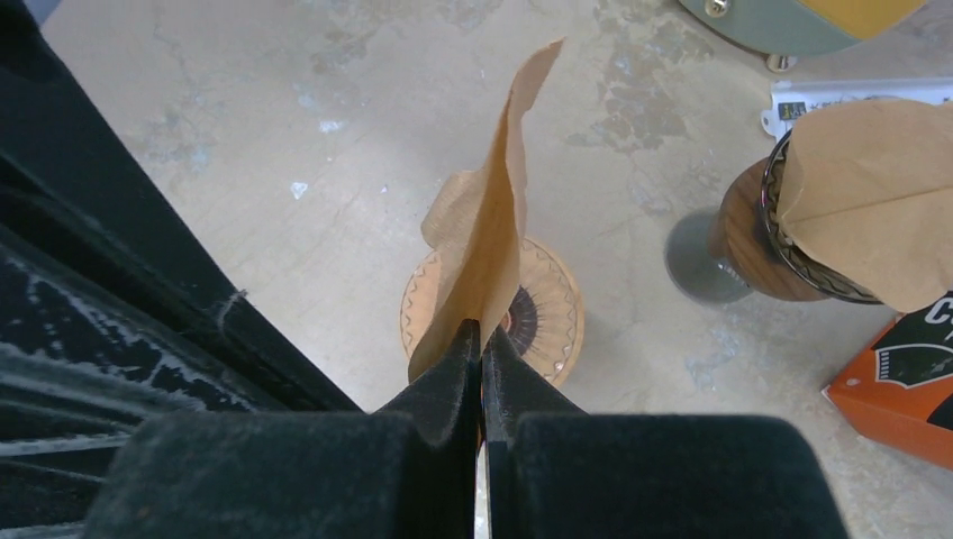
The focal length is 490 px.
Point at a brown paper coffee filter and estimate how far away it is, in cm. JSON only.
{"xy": [864, 201], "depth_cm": 24.7}
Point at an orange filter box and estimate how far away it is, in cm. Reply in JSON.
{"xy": [891, 390], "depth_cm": 37.9}
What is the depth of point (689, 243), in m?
0.45
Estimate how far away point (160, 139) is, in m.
0.49
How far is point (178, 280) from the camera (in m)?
0.07
